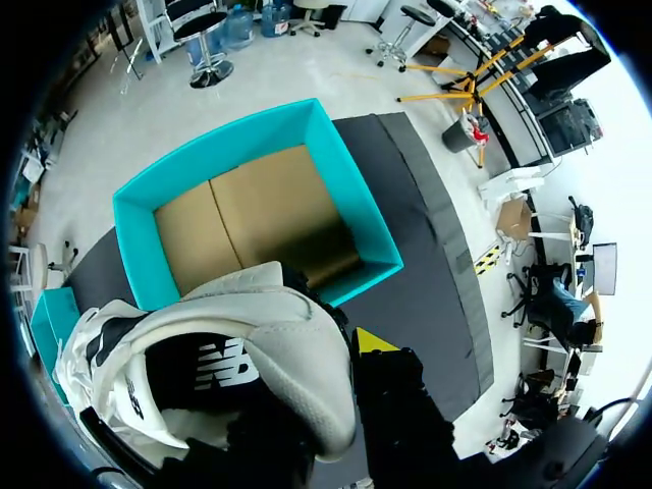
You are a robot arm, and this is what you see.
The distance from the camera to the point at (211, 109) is 3.4 feet.
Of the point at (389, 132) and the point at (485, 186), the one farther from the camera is the point at (485, 186).
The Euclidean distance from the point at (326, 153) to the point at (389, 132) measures 0.8 feet.
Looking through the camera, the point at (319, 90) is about 4.1 feet away.
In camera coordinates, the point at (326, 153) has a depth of 1.1 feet.
